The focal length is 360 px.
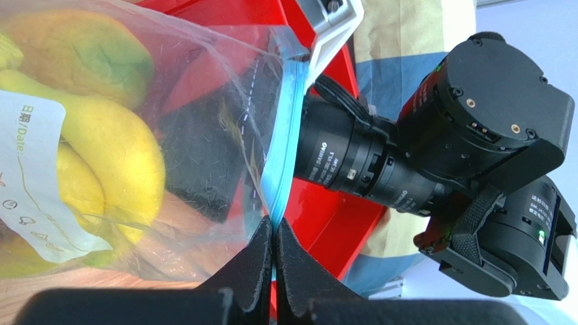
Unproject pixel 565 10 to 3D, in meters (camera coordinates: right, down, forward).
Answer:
(0.612, -0.336, 0.817)

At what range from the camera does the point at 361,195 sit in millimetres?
234

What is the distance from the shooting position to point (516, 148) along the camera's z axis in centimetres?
16.6

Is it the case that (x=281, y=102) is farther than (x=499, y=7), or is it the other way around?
(x=499, y=7)

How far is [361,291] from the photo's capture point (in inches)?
24.80

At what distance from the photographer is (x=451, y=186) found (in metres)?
0.206

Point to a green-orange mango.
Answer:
[82,49]

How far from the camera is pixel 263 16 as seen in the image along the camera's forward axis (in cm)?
47.8

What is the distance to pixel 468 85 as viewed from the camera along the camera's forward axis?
16.5 cm

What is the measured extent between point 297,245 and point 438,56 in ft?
1.822

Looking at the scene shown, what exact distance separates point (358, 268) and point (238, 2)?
45.1 cm

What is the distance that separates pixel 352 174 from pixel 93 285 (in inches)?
10.99

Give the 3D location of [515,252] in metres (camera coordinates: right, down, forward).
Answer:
(0.129, 0.052, 0.204)

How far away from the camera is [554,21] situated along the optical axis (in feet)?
2.710

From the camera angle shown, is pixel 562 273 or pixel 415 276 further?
pixel 415 276

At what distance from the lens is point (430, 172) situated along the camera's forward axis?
0.662 ft

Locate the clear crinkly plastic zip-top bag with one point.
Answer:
(192, 100)

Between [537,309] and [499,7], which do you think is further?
[499,7]

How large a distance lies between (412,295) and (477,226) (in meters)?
0.819
